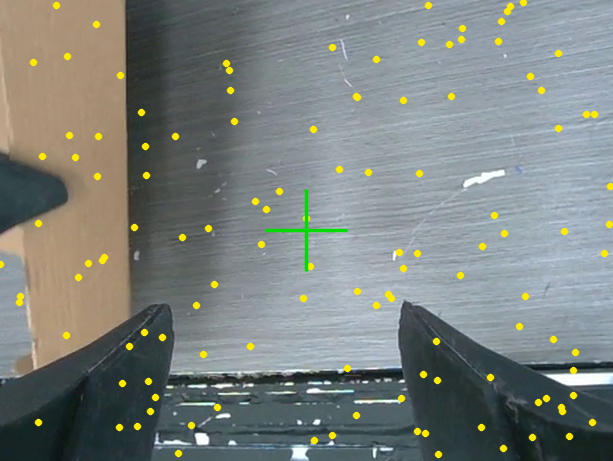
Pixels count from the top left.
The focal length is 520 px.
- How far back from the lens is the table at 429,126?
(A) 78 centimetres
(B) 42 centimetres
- B
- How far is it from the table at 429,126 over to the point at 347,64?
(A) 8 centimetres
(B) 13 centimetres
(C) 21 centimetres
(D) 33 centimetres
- A
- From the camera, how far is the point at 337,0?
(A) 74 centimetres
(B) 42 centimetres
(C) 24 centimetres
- B
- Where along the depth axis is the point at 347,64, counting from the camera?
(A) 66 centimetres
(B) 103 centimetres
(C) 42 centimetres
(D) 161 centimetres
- C
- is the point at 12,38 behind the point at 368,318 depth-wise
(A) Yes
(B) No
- B
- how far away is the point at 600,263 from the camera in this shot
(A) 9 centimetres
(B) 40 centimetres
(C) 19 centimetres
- B
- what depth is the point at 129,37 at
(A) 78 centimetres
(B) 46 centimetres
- B
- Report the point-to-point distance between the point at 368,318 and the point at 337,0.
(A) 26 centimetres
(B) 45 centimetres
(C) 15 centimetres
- A
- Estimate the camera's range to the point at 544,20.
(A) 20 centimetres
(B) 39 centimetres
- B
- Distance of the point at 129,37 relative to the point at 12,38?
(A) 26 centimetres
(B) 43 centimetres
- A
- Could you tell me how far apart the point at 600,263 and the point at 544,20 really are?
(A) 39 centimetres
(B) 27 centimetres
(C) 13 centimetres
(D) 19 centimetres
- D
